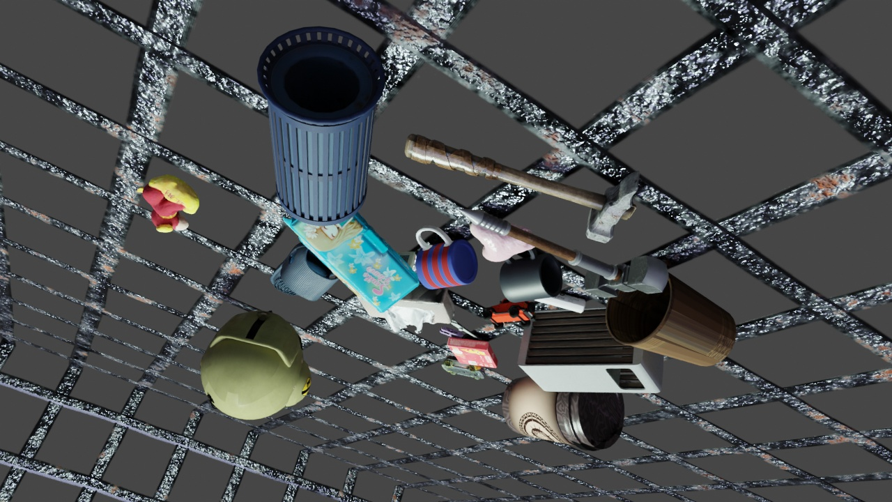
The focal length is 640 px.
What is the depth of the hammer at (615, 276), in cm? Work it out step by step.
Edges: (460, 211), (666, 267)
Actual size across the line of sight ≈ 30.8 cm
Apparent size = √((666 - 460)² + (267 - 211)²) = 213 px
Depth = focal length · actual size / apparent size = 640 · 30.8 / 213 = 92.5 cm
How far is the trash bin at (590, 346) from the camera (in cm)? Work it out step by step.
Edges: (519, 355), (664, 359)
Actual size across the line of sight ≈ 26.5 cm
Apparent size = √((664 - 519)² + (359 - 355)²) = 145 px
Depth = focal length · actual size / apparent size = 640 · 26.5 / 145 = 117.0 cm
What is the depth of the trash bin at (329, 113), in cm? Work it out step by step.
Edges: (306, 26), (339, 223)
Actual size across the line of sight ≈ 25.4 cm
Apparent size = √((339 - 306)² + (223 - 26)²) = 200 px
Depth = focal length · actual size / apparent size = 640 · 25.4 / 200 = 81.3 cm
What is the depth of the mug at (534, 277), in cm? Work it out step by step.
Edges: (499, 277), (562, 277)
Actual size across the line of sight ≈ 10.3 cm
Apparent size = 562 - 499 = 63 px
Depth = focal length · actual size / apparent size = 640 · 10.3 / 63 = 104.6 cm
